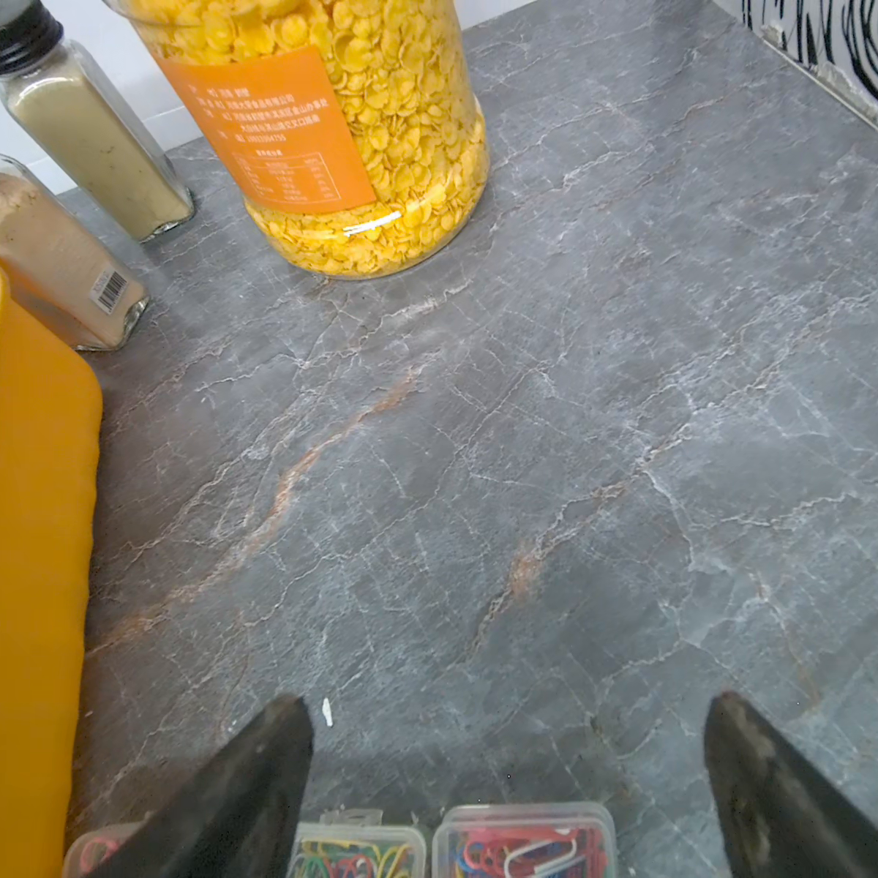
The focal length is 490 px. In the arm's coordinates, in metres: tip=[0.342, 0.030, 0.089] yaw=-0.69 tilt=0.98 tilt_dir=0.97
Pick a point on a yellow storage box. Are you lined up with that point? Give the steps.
Yellow storage box: pixel (8, 531)
Going straight down, the gripper lands at: (543, 726)
Gap right in the picture ≈ -0.180 m
Gap up in the picture ≈ 0.054 m
Picture right, in the arm's axes = (cos(yaw), sin(yaw)) = (cos(-0.69), sin(-0.69)) = (0.771, -0.637)
Picture up, in the arm's axes = (-sin(yaw), cos(yaw)) = (0.637, 0.771)
Move = gap right × picture right + gap up × picture up = -0.180 × (0.771, -0.637) + 0.054 × (0.637, 0.771) = (-0.104, 0.156) m
New position = tip + move = (0.342, 0.030) + (-0.104, 0.156) = (0.238, 0.186) m
Length of the move = √((-0.104)² + 0.156²) = 0.187 m
Lined up (within 0.02 m)? 0.187 ≥ 0.02, so no
